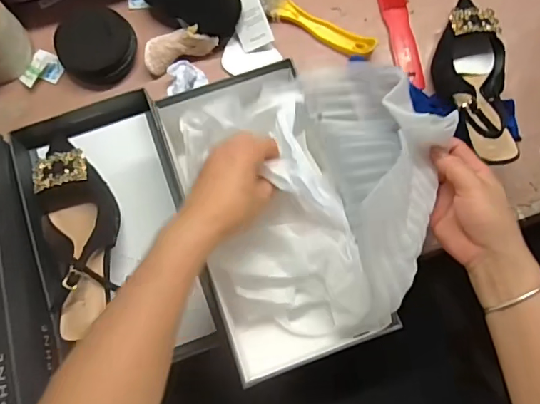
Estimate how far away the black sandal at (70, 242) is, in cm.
51.3
